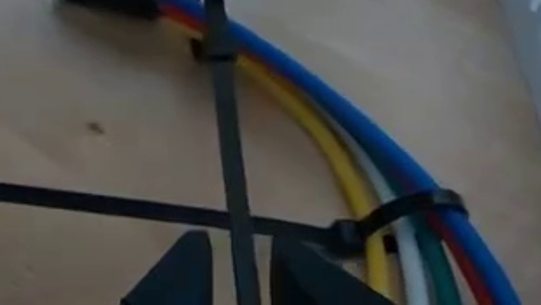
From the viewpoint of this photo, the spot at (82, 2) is 8 in away.
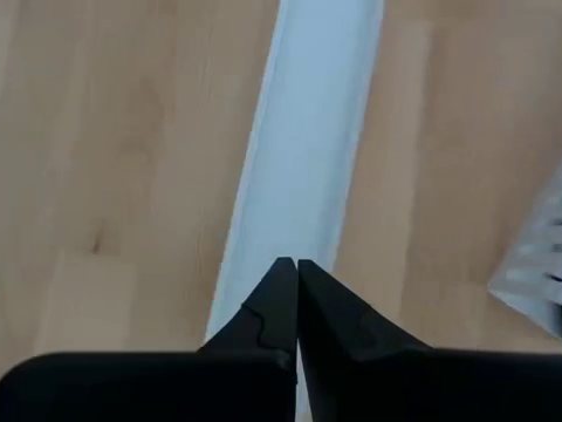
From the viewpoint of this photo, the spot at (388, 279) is 8 in away.
